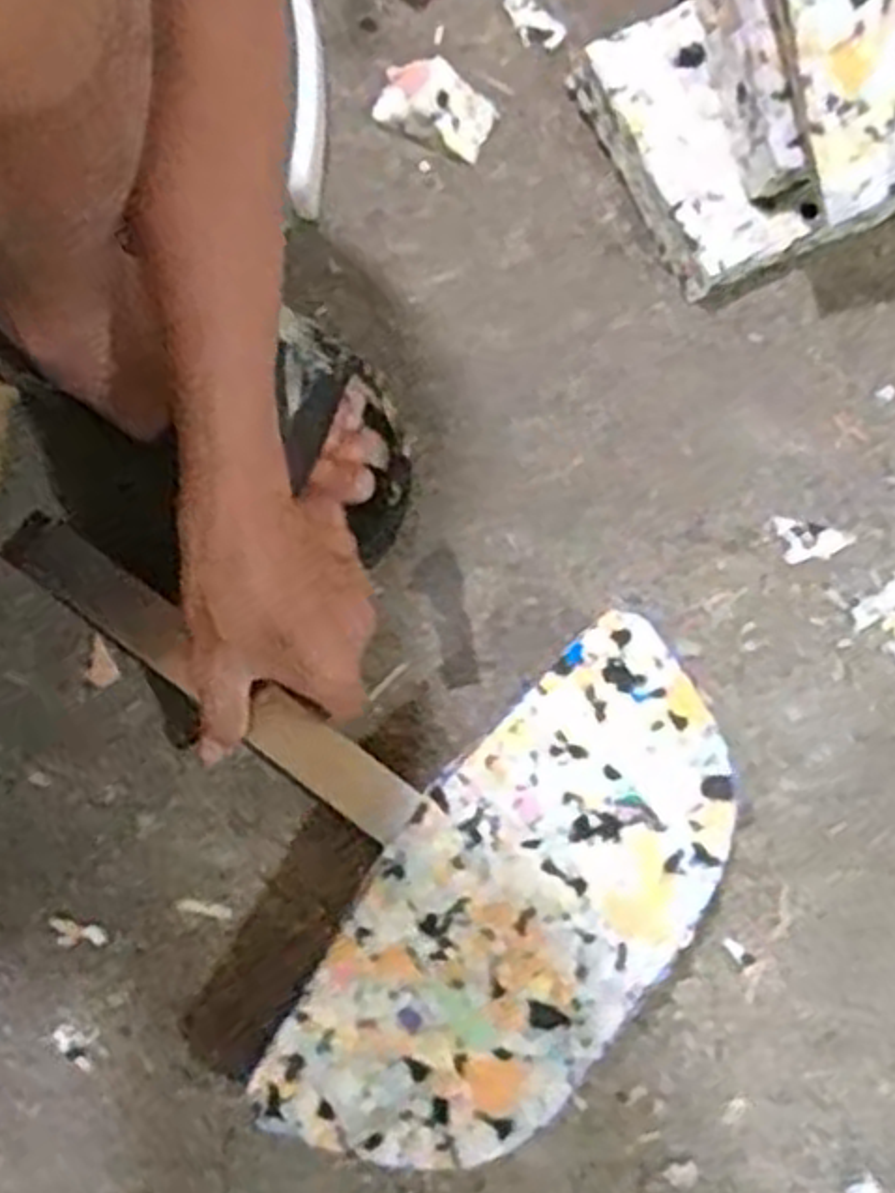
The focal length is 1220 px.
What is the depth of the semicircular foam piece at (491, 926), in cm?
53.1
